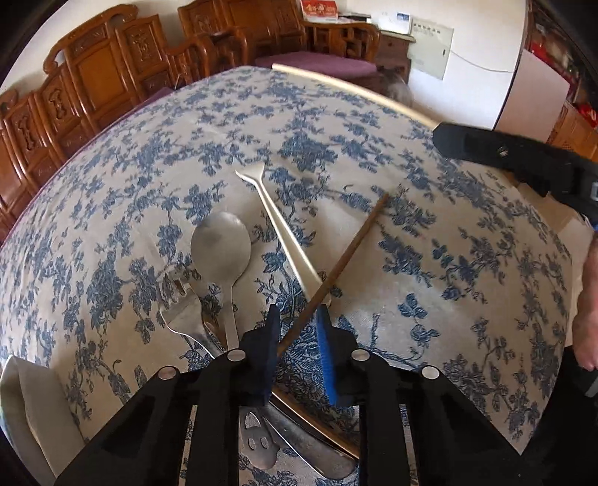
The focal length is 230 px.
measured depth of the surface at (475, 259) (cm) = 14.6
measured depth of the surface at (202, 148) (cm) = 22.8
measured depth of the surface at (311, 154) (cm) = 21.0
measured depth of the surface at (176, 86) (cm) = 68.9
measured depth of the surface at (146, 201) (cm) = 19.1
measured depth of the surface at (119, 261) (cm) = 15.6
